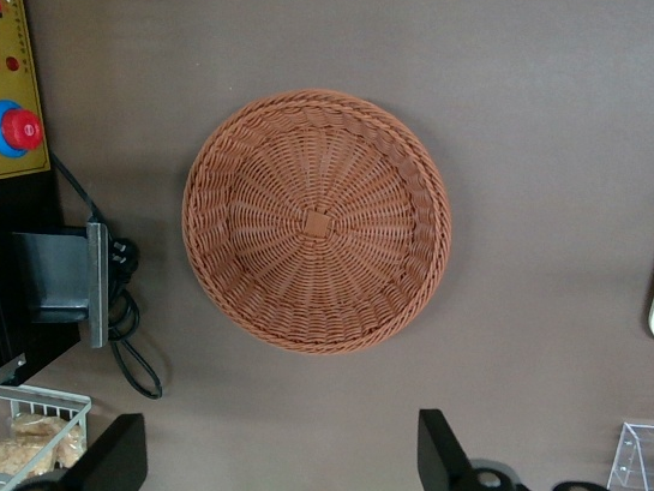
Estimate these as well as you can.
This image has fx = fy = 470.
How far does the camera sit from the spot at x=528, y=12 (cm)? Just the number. 46.3
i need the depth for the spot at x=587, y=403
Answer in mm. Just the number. 574
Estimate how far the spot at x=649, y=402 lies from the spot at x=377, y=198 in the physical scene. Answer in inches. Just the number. 17.1
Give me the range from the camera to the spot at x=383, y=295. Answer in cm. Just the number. 54.8
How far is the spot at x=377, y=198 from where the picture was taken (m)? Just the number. 0.523
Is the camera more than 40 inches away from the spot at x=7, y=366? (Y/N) N
